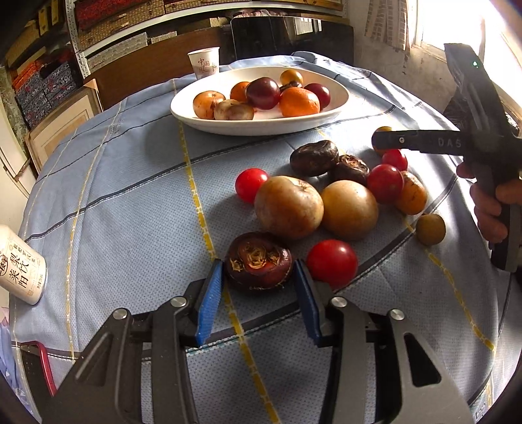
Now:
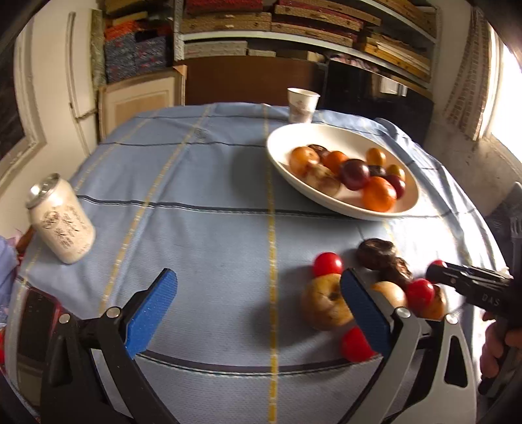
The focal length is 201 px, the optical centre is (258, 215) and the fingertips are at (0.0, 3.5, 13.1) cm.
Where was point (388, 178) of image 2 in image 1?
[305, 87]
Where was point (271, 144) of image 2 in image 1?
[174, 105]
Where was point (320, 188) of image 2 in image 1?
[229, 118]
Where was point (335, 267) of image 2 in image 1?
[260, 181]
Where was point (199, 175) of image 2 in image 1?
[117, 164]
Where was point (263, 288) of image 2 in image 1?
[195, 239]
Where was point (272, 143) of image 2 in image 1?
[175, 103]
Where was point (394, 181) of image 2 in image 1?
[315, 88]
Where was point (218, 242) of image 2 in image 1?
[142, 214]
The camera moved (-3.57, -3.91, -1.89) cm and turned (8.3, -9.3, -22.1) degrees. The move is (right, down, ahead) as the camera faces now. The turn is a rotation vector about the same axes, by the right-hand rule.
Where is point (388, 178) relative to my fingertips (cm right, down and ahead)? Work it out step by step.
In image 1: (305, 87)
Lens distortion: too large to triangulate
Estimated depth ≈ 24.2 cm
Right of the camera ≈ 18.7 cm
Down from the camera ≈ -5.2 cm
From the fingertips = (right, down, depth) - fingertips = (18.7, -5.2, 24.2) - (0.0, 3.5, 13.1) = (18.7, -8.7, 11.1) cm
Between the fingers? no
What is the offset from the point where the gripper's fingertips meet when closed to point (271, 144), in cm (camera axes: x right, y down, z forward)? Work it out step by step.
In image 1: (174, 105)
Lens distortion: too large to triangulate
Estimated depth ≈ 27.8 cm
Right of the camera ≈ 1.9 cm
Down from the camera ≈ -10.2 cm
From the fingertips = (right, down, depth) - fingertips = (1.9, -10.2, 27.8) - (0.0, 3.5, 13.1) = (1.9, -13.7, 14.7) cm
Between the fingers? no
